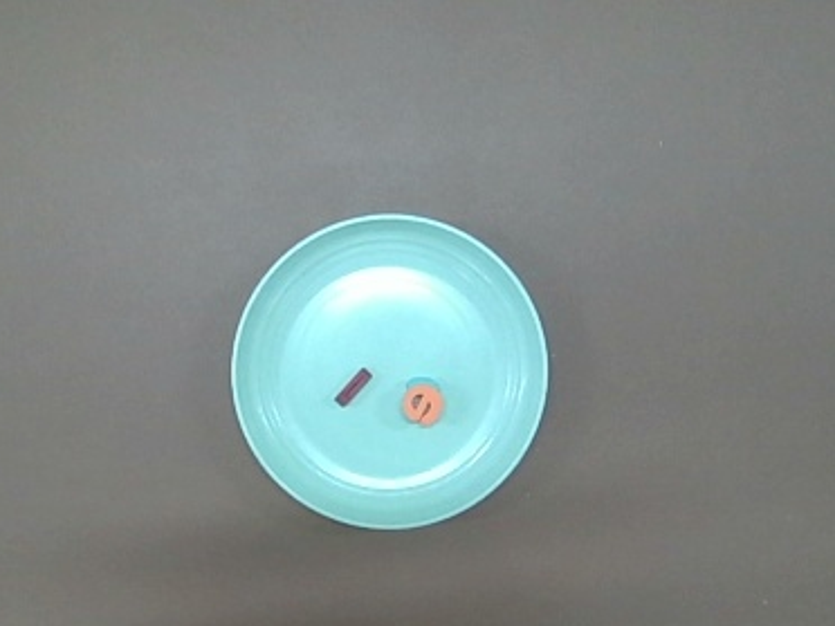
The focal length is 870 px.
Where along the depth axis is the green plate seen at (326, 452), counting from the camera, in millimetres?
approx. 567 millimetres
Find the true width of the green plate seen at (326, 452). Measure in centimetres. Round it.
approx. 20 centimetres
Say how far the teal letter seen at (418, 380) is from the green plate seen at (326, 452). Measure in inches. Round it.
approx. 3 inches
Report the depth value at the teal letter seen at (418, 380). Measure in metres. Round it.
approx. 0.56 metres
